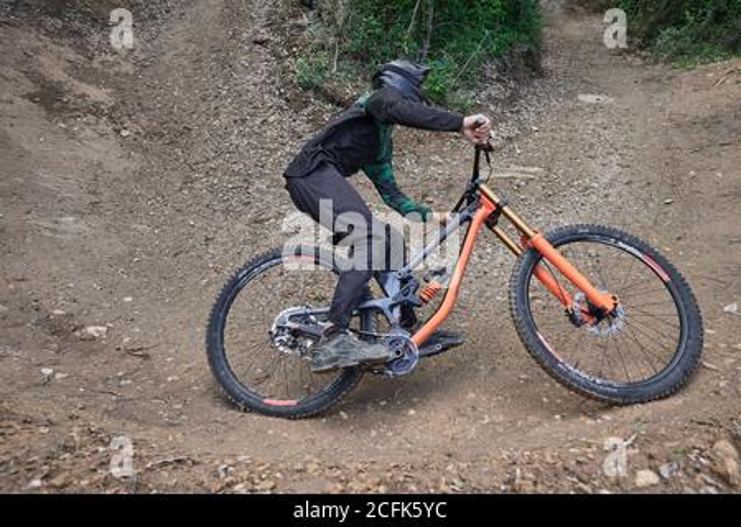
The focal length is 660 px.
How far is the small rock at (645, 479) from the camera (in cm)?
328.9
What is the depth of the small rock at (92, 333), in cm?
541.4
